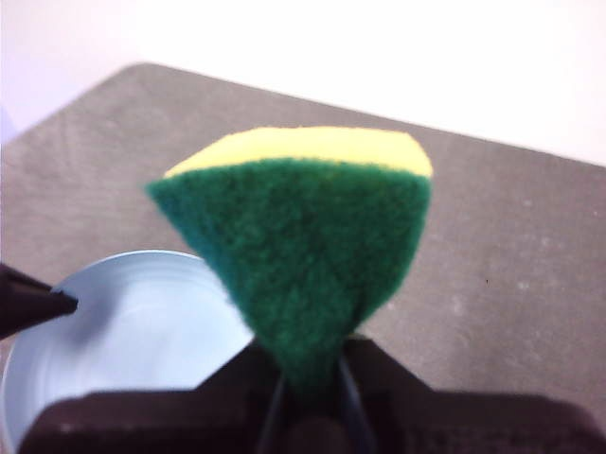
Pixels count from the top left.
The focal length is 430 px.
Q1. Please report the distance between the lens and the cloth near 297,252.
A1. 8.6 cm.

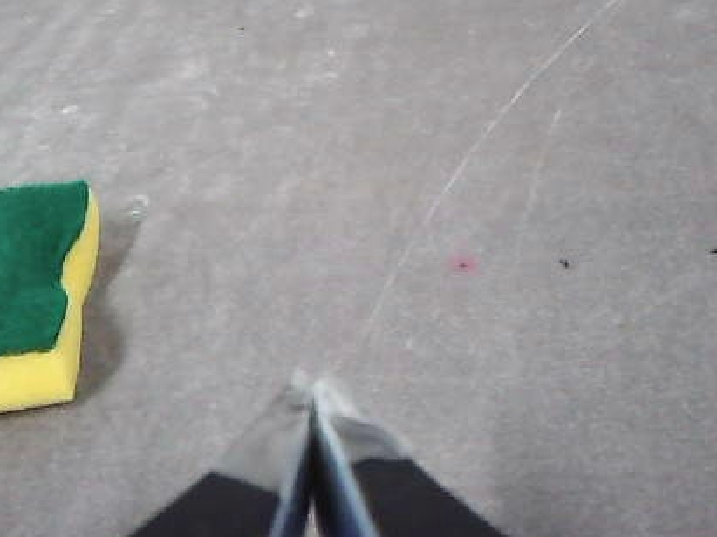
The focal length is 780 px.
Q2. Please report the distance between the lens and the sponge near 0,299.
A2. 27.7 cm.

